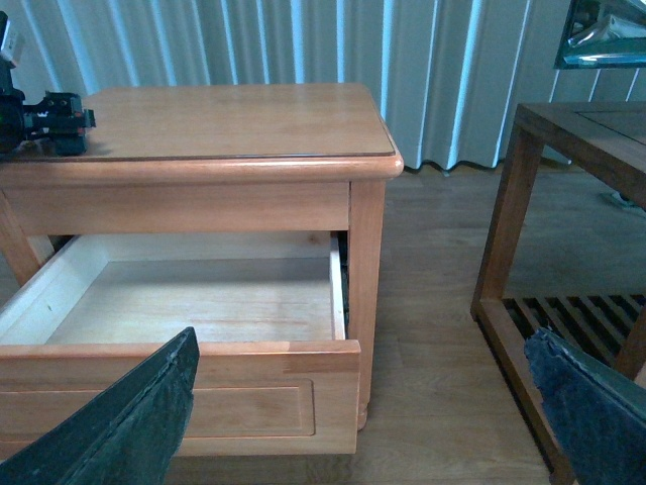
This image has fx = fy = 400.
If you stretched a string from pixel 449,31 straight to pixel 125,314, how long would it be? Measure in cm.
Estimated: 140.6 cm.
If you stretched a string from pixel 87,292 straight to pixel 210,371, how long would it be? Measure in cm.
Estimated: 31.7 cm.
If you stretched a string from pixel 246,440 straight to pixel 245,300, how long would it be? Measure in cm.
Estimated: 19.1 cm.
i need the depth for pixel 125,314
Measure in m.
Somewhere near 0.501 m.
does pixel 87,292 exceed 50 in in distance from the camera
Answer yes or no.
No.
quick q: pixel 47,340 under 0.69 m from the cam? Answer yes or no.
Yes.
